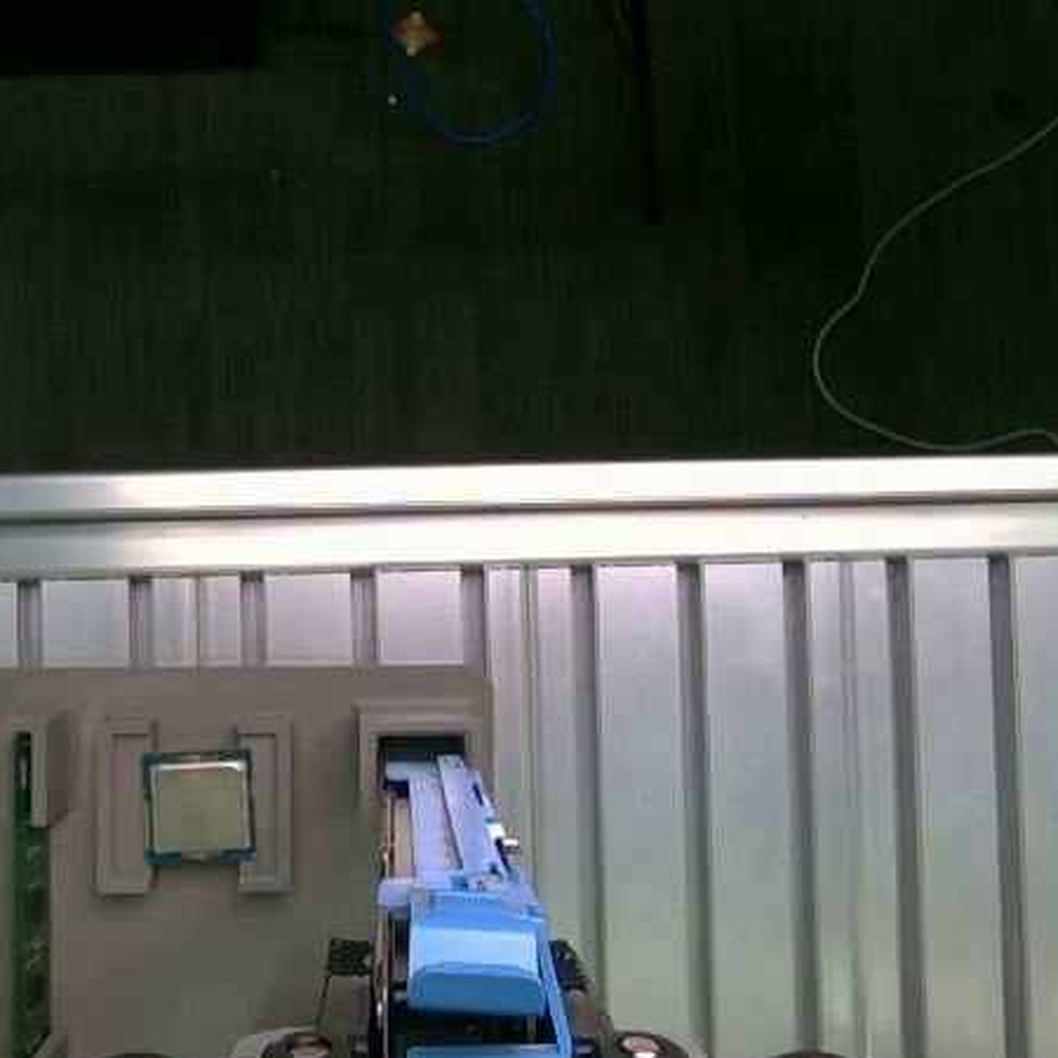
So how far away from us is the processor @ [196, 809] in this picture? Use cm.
The camera sees the processor @ [196, 809] at a depth of 31.1 cm.
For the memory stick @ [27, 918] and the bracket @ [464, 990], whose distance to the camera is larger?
Between the memory stick @ [27, 918] and the bracket @ [464, 990], the more distant from the lens is the memory stick.
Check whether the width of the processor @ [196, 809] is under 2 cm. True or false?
false
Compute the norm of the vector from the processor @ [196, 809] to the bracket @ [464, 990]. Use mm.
The distance separating the processor @ [196, 809] and the bracket @ [464, 990] is roughly 213 mm.
